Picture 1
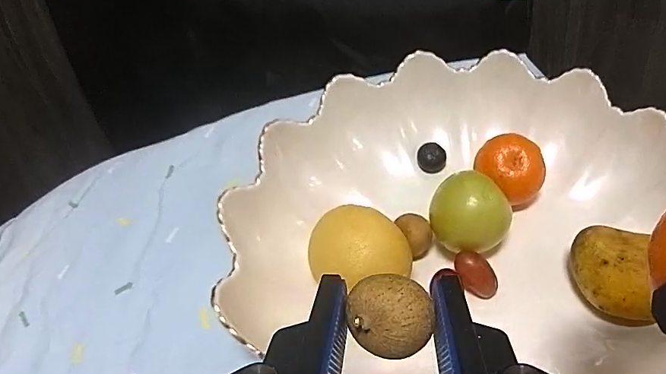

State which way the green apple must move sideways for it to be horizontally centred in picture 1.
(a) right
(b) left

(b) left

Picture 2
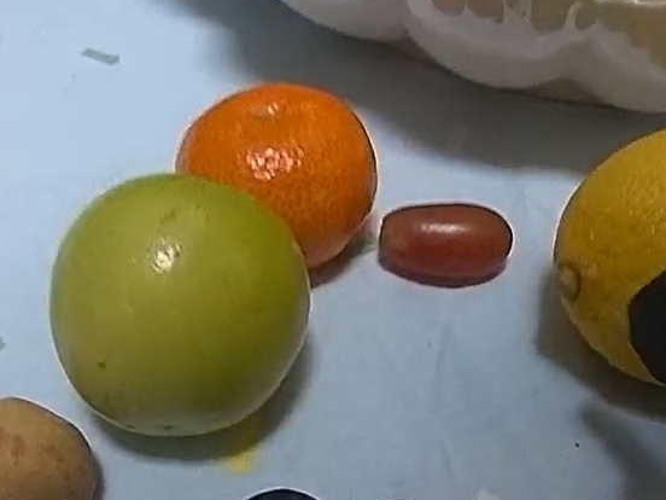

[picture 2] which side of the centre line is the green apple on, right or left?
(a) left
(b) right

(a) left

